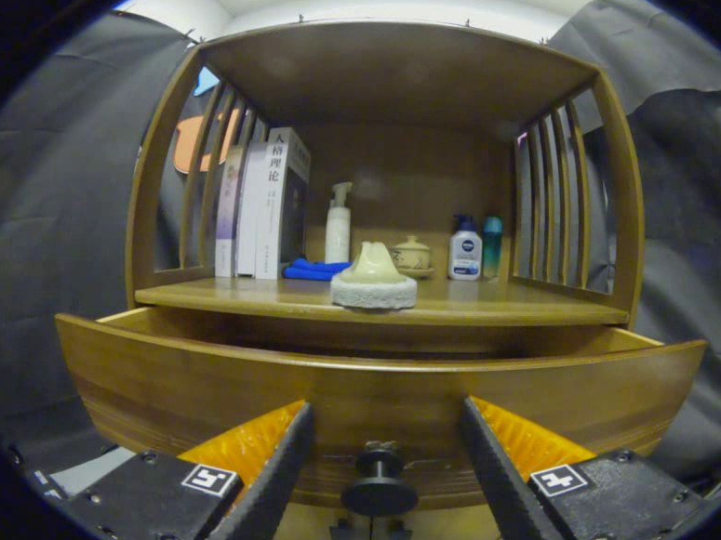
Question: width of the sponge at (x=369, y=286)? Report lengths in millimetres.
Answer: Approx. 56 millimetres.

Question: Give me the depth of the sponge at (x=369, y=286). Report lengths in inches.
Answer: Approx. 8.9 inches.

